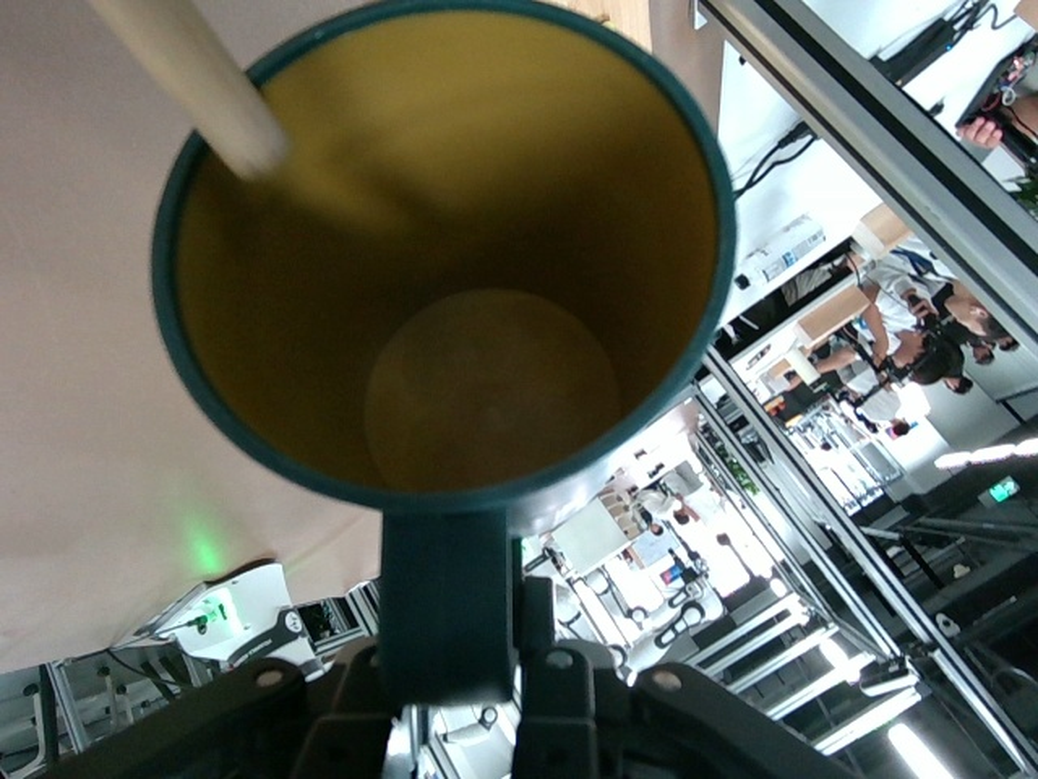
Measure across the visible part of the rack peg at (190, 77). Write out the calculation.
Physical size ≈ 1.0 cm
Opposite edges: (170, 95), (225, 48)
Size in pixels = √((225 - 170)² + (95 - 48)²) = 72 px
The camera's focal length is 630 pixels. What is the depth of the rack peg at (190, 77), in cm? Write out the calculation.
Distance from the camera = focal length · physical size / size in pixels = 630 · 1.0 / 72 = 8.8 cm
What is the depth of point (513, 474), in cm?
16.8
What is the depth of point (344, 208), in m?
0.13
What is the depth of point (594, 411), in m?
0.17
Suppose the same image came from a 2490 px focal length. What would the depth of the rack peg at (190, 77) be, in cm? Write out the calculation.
Distance from the camera = focal length · physical size / size in pixels = 2490 · 1.0 / 72 = 34.6 cm
